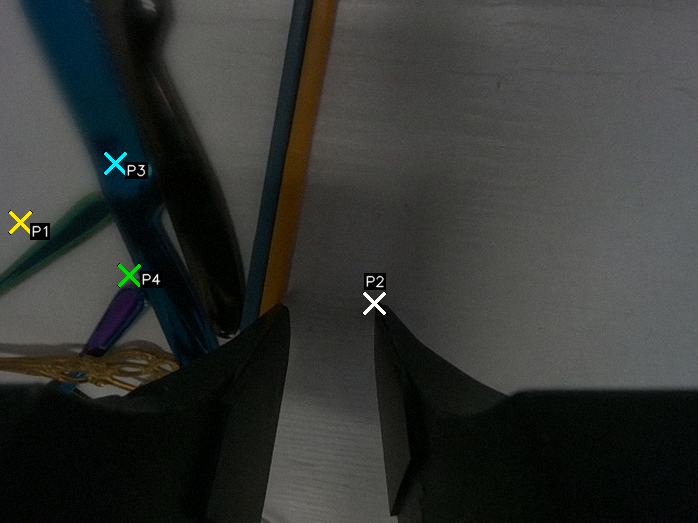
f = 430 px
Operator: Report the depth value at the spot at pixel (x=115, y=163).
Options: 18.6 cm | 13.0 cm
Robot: 13.0 cm
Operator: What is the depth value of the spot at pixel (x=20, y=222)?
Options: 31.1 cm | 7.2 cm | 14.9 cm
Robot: 14.9 cm
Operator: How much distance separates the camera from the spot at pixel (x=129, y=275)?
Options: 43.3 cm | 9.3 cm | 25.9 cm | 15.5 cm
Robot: 15.5 cm
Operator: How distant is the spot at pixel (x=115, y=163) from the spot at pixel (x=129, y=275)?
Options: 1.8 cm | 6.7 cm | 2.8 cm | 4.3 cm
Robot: 4.3 cm
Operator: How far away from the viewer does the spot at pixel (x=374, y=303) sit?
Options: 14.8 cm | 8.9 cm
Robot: 14.8 cm
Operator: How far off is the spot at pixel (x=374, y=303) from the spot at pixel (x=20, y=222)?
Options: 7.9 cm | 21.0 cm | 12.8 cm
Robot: 12.8 cm
